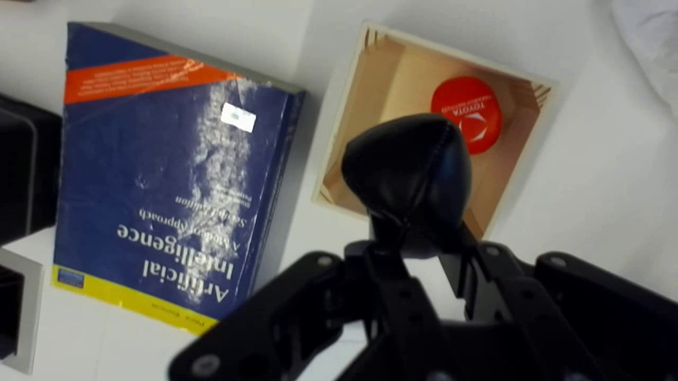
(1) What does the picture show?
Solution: A black gripper with a dark, rounded object at its tip is over an open wooden box, beside a blue textbook on a white surface.
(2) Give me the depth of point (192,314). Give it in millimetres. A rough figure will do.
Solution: 360
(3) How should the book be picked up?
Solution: Grip it firmly across its closed covers, supporting its weight so that it doesn't fall open.
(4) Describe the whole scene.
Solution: A thick blue book titled Artificial Intelligence lies upside down to the camera on a white surface, next to a light wooden box with a red Toyota sticker inside. A black gripper reaches in from the bottom, with a glossy dark object at its tip partly covering the box. Black objects are partly visible at the left edge.
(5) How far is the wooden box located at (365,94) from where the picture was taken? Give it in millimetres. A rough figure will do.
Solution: 320
